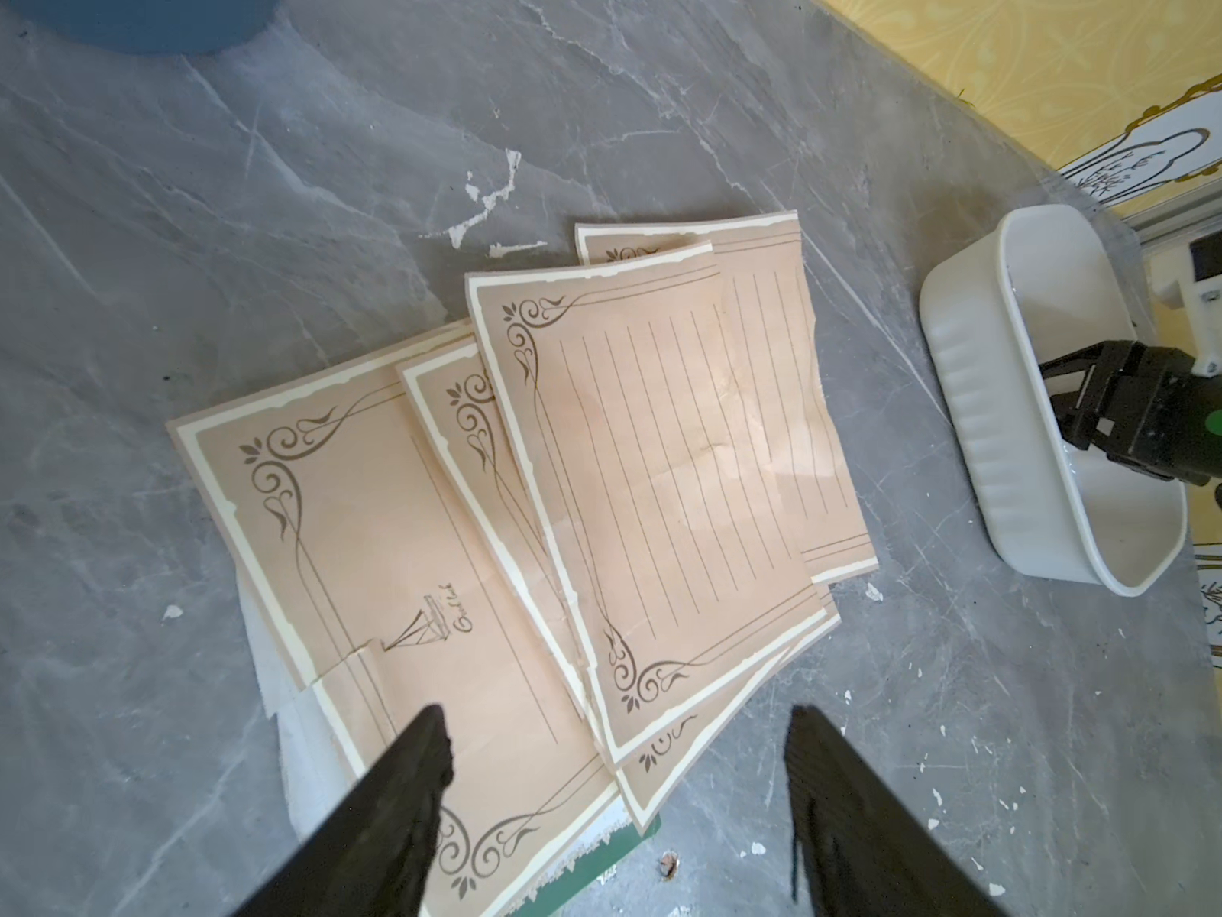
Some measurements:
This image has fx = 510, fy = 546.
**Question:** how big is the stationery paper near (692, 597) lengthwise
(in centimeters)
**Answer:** 18.2

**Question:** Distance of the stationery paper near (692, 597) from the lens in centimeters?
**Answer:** 22.6

